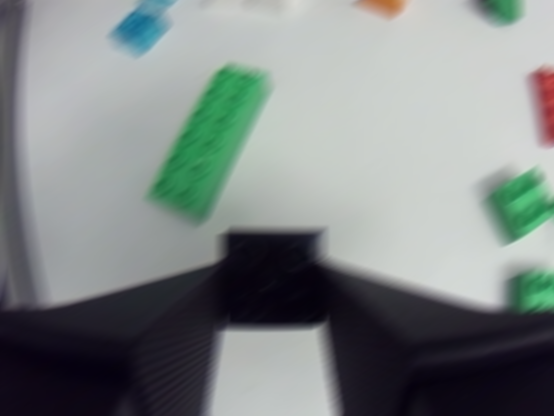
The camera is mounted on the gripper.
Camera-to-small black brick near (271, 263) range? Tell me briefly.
Roughly 108 mm from the viewpoint.
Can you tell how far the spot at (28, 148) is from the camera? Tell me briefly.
About 235 mm.
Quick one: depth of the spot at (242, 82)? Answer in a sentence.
That's 198 mm.
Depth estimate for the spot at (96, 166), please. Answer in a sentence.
It's about 220 mm away.
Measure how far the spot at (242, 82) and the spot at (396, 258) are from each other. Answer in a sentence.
That's roughly 134 mm.
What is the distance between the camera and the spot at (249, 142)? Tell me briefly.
Roughly 211 mm from the viewpoint.
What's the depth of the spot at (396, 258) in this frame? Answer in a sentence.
The depth is 182 mm.
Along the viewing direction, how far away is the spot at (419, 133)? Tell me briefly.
201 mm, roughly.
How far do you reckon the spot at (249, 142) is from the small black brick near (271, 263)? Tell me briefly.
Around 119 mm, point to point.
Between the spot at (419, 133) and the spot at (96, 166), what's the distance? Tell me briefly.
Approximately 216 mm.
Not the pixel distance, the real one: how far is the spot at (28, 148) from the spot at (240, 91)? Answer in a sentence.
It comes to 191 mm.
